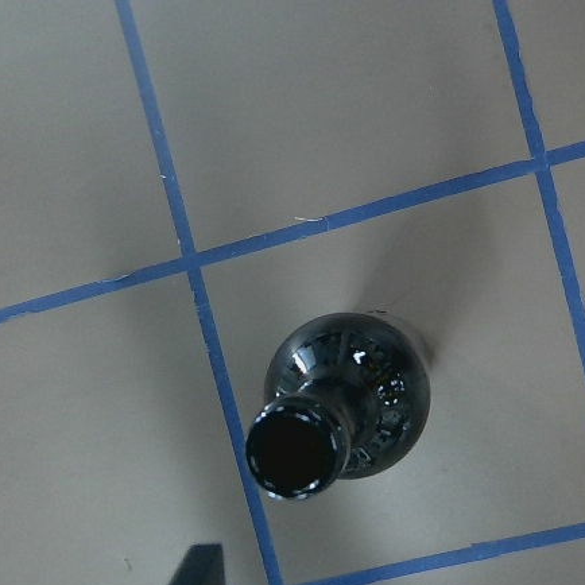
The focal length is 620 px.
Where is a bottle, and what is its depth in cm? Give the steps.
Position in the image: (332, 364)
Opposite edges: (305, 325), (358, 478)
Apparent size = √((358 − 305)² + (478 − 325)²) = 162 px
Actual size ≈ 6.9 cm
Distance from the camera = focal length × actual size ÷ apparent size = 620 × 6.9 ÷ 162 = 26.4 cm
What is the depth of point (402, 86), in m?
0.405
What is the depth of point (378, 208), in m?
0.411
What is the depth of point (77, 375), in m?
0.441
